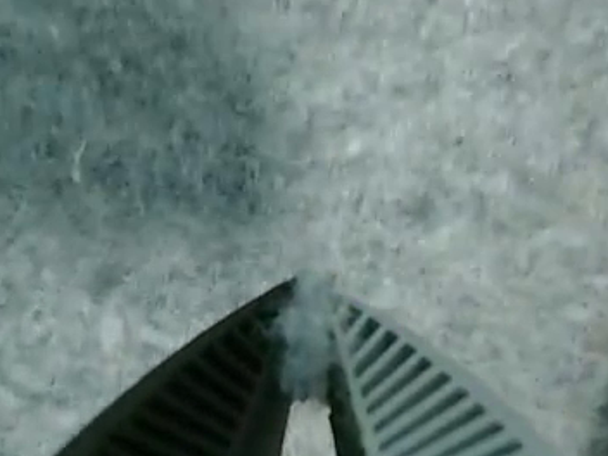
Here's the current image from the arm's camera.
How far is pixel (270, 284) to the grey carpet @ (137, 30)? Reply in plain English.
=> Straight line: 5.6 centimetres.
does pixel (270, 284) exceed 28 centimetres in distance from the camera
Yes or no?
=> no
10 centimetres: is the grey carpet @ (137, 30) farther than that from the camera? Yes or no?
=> yes
